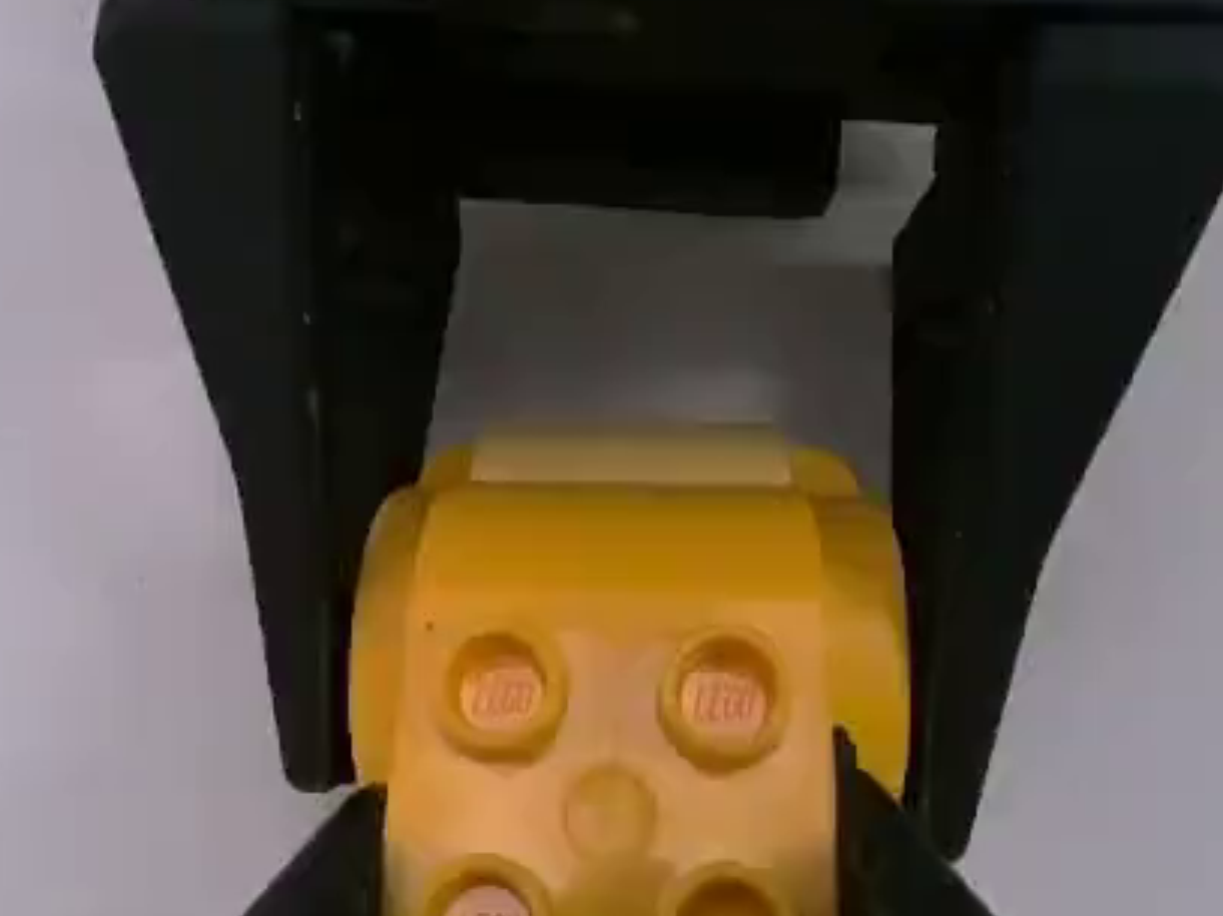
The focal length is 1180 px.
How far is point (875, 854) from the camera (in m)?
0.078
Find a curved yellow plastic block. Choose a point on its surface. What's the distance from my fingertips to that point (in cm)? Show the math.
Where the fingertips would meet: pixel (611, 845), depth ≈ 9.5 cm
Curved yellow plastic block: pixel (617, 635), depth ≈ 8.9 cm
Forward = object depth − fingertip depth = 8.9 − 9.5 = -0.6 cm
Right of the fingertips ≈ 0.0 cm
Down from the fingertips ≈ -1.8 cm
Straight-line distance = √(forward² + right² + down²) = √((-0.6)² + 0.0² + (-1.8)²) = 1.9 cm
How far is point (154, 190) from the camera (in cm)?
10.2
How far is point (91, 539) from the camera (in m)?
0.157
